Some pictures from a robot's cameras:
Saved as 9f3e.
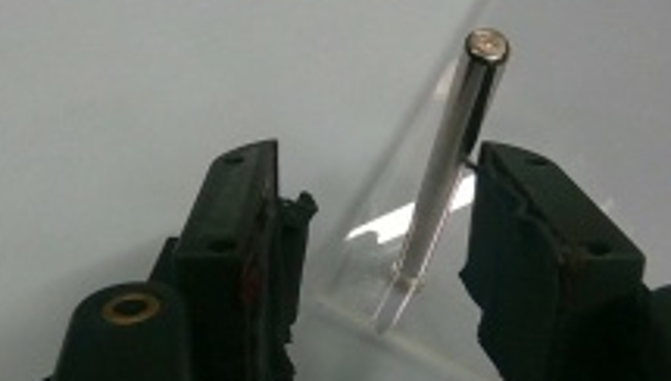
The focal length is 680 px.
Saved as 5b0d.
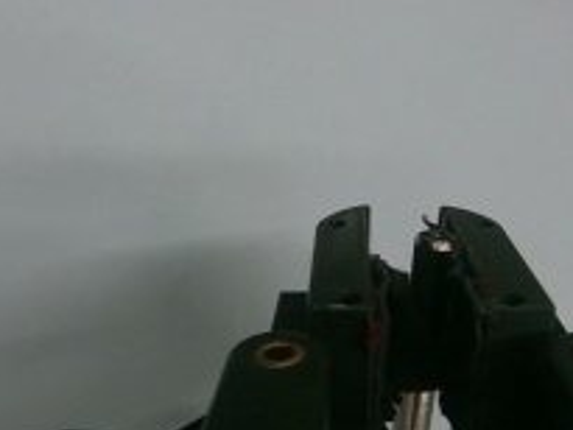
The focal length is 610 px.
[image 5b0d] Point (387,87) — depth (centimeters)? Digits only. 19.3
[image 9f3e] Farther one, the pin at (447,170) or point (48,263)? point (48,263)
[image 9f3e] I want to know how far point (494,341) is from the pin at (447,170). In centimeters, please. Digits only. 2.4
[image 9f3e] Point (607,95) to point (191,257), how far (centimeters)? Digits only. 13.9
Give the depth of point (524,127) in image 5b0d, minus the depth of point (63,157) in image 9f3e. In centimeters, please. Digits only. 5.6
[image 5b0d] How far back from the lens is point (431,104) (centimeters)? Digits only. 19.7
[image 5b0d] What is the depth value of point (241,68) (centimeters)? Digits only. 17.5
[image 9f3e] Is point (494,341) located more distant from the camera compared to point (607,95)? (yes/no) No
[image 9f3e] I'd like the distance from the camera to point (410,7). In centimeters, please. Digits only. 18.9
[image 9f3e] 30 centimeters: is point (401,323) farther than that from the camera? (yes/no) No
